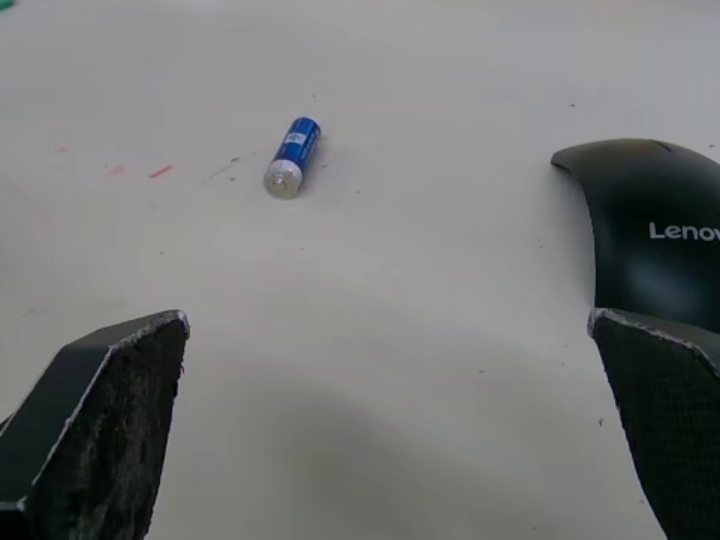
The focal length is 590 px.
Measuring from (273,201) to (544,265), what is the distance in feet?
0.36

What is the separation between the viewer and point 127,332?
0.260 feet

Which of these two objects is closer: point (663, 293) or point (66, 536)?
point (66, 536)

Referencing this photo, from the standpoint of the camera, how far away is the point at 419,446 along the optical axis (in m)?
0.15

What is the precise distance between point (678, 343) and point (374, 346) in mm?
107

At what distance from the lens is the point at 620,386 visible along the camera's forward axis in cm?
9.5

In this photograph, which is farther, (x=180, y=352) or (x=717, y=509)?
(x=180, y=352)

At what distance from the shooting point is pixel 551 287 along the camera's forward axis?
204mm

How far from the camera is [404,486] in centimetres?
13.7

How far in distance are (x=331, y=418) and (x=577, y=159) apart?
15.5 cm

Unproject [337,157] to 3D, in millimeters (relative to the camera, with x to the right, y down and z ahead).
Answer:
(-10, -51, 273)

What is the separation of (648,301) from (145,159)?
0.705 ft

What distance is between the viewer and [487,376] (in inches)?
6.59

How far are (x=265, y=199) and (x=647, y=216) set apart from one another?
0.14 meters

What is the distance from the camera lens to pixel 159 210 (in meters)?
0.24

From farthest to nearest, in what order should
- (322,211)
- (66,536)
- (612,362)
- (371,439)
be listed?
(322,211) → (371,439) → (612,362) → (66,536)

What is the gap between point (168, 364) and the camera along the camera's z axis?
9.1cm

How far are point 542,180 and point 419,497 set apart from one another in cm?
16.8

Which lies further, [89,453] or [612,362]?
[612,362]

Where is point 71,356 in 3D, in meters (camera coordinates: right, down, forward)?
(-0.035, 0.011, 0.069)

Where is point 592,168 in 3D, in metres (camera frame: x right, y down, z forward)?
(0.088, -0.038, 0.228)

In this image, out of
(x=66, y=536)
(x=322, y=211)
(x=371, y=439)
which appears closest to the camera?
(x=66, y=536)

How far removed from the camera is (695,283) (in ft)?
0.60
